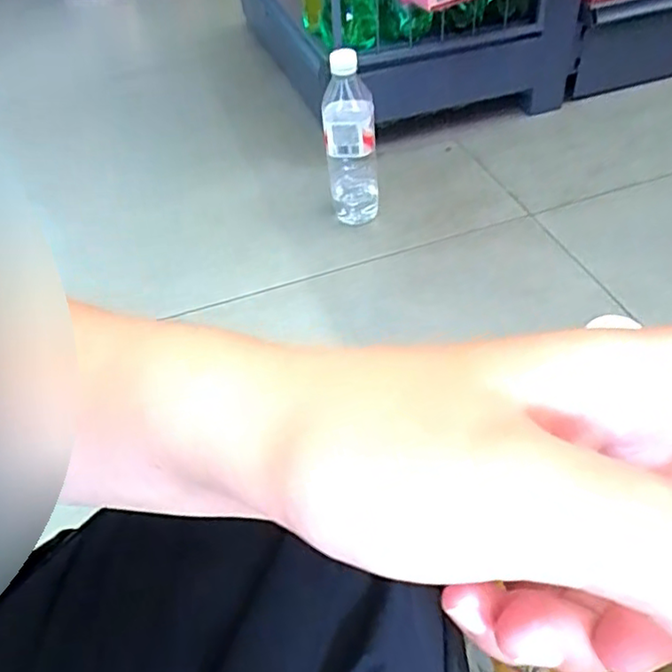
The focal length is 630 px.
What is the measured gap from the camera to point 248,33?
1.417 meters

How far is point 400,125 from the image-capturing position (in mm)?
1018

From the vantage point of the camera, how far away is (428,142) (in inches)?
40.57

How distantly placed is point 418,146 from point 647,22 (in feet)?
1.382

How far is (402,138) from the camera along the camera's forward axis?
40.44 inches

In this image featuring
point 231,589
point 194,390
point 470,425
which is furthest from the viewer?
point 231,589

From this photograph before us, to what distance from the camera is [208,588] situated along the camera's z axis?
11.49 inches

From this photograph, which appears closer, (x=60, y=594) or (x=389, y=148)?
(x=60, y=594)

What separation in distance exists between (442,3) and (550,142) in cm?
27.5

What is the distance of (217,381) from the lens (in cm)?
15.6

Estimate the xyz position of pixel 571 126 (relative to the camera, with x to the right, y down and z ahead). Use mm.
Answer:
(376, -335, 1009)

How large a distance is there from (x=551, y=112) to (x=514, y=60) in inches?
4.50

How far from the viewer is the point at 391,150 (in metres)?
1.022

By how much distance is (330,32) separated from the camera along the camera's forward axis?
95.1 centimetres

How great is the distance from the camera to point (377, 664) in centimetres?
27.4

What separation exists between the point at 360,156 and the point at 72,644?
0.663m

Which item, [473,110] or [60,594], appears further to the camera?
[473,110]

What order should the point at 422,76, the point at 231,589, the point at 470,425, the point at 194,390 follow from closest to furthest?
the point at 470,425 → the point at 194,390 → the point at 231,589 → the point at 422,76

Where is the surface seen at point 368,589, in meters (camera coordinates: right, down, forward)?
(0.015, 0.115, 0.288)

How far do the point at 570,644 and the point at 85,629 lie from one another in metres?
0.245

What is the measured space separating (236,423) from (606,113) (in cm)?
105.9

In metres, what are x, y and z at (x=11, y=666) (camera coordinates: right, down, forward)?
(-0.155, 0.157, 0.301)

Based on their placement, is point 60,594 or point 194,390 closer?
point 194,390
